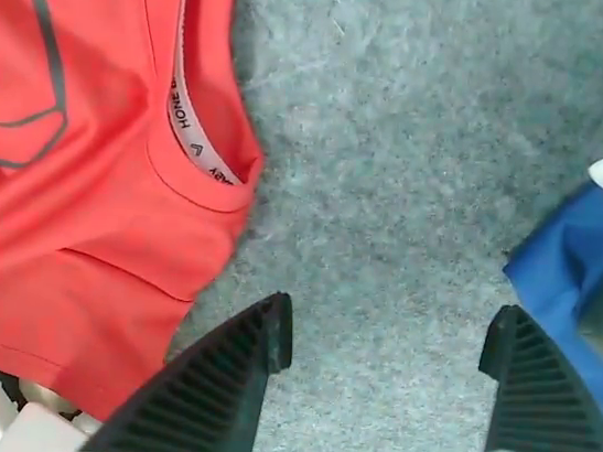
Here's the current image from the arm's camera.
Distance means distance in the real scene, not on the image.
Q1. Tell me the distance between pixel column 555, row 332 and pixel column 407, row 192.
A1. I'd say 8.6 cm.

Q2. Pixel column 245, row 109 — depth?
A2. The camera is 19.5 cm from pixel column 245, row 109.

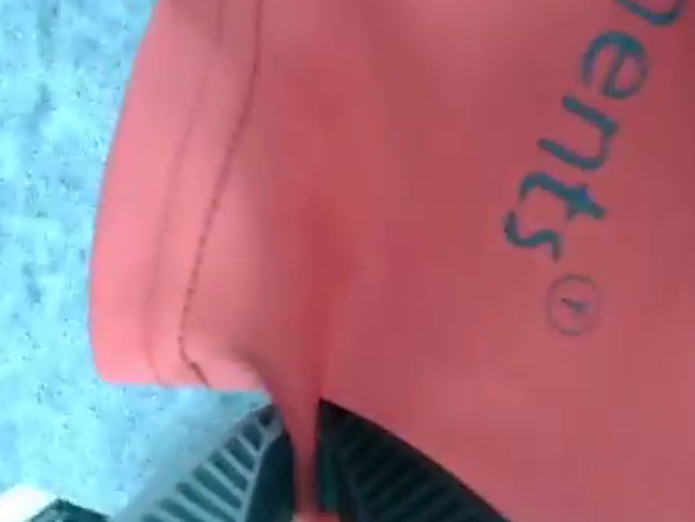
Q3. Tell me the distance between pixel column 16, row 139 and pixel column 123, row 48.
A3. I'd say 4.0 cm.

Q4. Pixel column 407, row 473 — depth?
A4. The camera is 10.9 cm from pixel column 407, row 473.

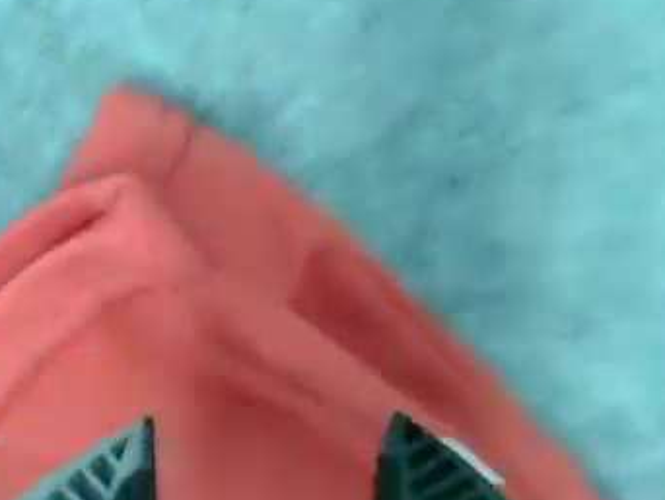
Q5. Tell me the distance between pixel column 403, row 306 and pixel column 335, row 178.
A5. I'd say 3.3 cm.

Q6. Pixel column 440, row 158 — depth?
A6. The camera is 21.1 cm from pixel column 440, row 158.

